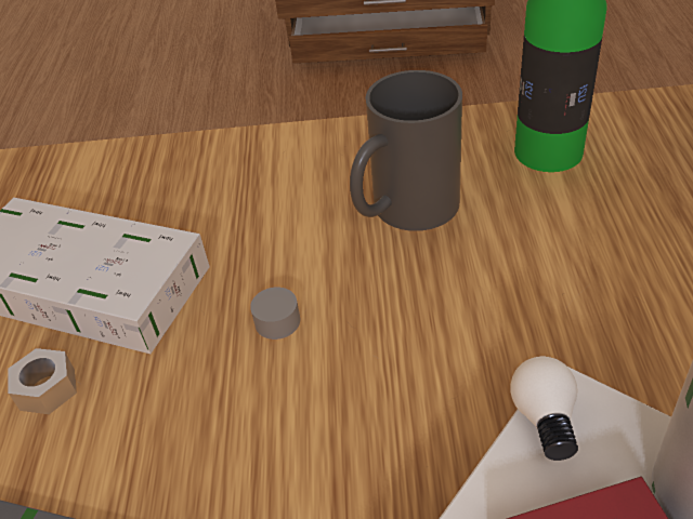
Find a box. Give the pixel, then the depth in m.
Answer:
(78, 273), 0.561 m

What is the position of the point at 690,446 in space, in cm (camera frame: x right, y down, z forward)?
(14.1, 7.7, 31.1)

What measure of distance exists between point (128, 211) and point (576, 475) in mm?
448

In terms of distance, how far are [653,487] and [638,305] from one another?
20.7 centimetres

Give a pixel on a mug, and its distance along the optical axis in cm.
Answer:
[412,150], 56.2 cm

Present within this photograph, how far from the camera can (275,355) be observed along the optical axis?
0.538m

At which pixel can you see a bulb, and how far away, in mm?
[548, 403], 375 mm

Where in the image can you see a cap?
(275, 313)

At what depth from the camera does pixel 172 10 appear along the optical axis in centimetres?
275.7

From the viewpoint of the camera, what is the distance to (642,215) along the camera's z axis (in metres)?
0.608

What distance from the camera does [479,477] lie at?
1.245 feet

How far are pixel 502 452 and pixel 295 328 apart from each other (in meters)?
0.205

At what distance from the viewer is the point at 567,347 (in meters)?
0.520

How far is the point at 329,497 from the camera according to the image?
17.93 inches

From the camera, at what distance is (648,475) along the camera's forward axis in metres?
0.372

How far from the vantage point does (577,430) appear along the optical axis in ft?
1.291

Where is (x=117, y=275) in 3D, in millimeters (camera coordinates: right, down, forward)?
(-167, 11, 556)

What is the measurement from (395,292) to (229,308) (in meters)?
0.126
